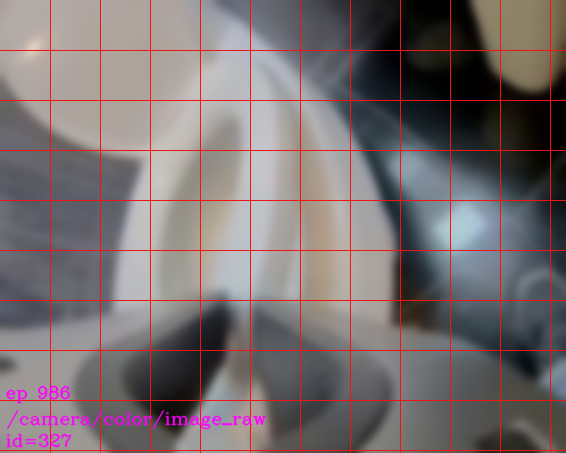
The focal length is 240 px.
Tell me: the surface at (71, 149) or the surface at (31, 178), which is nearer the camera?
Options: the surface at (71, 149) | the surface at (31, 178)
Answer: the surface at (31, 178)
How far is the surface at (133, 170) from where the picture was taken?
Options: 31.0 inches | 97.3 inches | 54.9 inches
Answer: 31.0 inches
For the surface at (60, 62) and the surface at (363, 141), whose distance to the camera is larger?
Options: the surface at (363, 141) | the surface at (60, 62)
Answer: the surface at (363, 141)
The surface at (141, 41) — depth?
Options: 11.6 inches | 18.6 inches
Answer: 11.6 inches
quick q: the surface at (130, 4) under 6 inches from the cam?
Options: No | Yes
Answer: No
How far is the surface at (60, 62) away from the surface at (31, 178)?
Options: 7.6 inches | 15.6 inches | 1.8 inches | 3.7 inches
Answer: 15.6 inches
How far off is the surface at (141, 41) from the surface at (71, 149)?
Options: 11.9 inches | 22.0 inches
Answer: 22.0 inches
